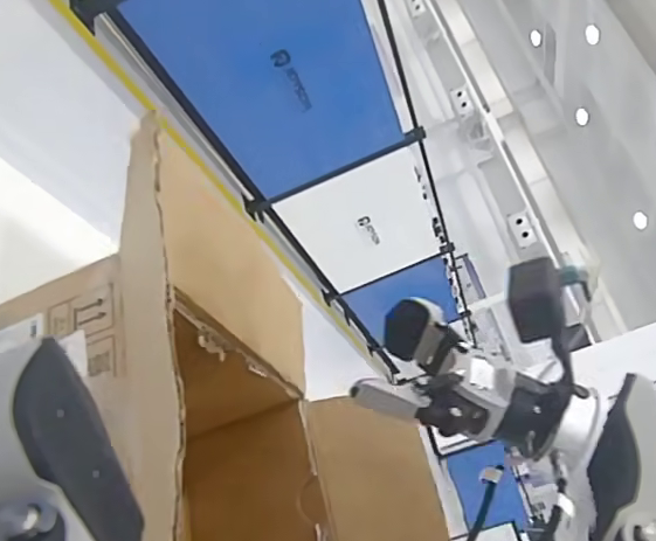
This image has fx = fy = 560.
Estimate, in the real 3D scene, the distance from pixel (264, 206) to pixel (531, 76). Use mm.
Approximately 4992 mm.
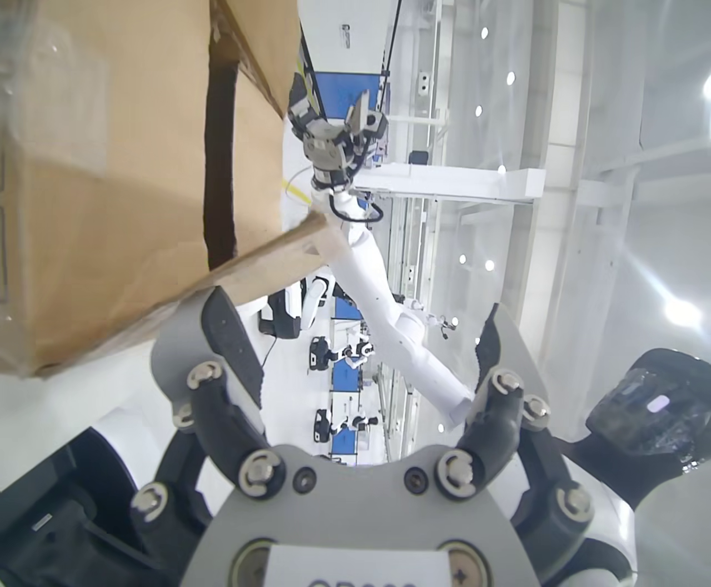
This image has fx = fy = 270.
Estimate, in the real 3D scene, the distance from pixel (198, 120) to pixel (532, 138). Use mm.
Approximately 5758 mm.
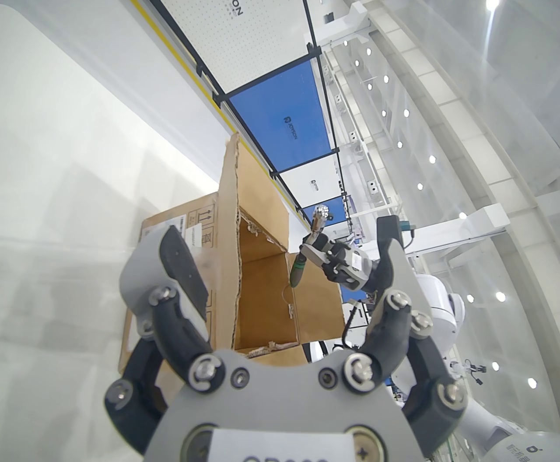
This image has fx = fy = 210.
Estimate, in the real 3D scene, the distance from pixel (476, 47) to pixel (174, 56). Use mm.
Approximately 5610 mm.
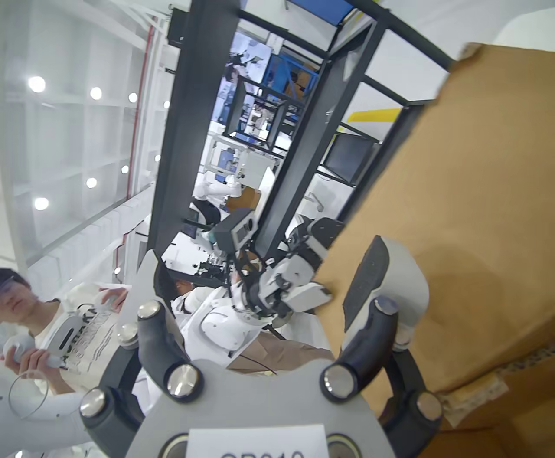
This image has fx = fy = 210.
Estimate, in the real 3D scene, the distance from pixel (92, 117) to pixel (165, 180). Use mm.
Approximately 4377 mm.
